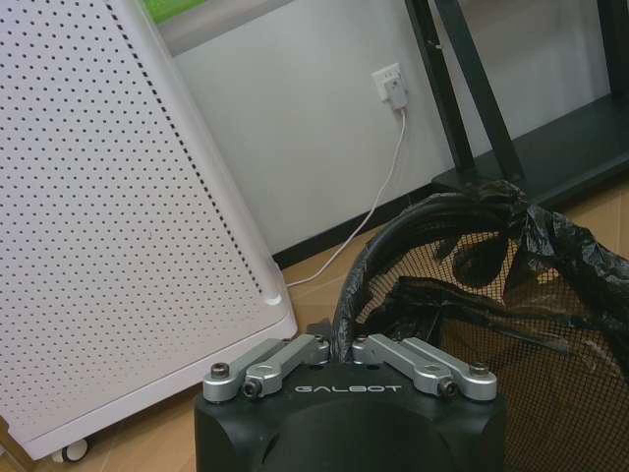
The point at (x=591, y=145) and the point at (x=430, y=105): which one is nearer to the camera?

the point at (x=591, y=145)

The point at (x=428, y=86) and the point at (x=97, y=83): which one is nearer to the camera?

the point at (x=97, y=83)

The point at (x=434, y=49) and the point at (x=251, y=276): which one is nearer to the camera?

the point at (x=251, y=276)

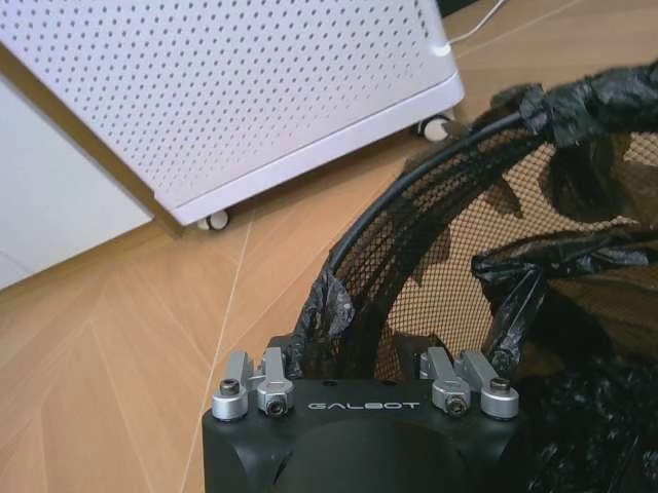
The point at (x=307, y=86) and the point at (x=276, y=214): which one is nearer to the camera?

the point at (x=307, y=86)

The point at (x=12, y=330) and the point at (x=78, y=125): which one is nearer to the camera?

the point at (x=78, y=125)

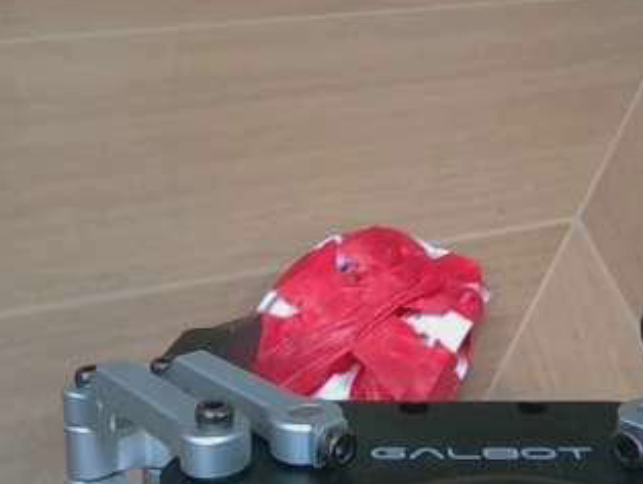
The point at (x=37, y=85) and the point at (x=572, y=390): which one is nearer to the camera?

the point at (x=572, y=390)

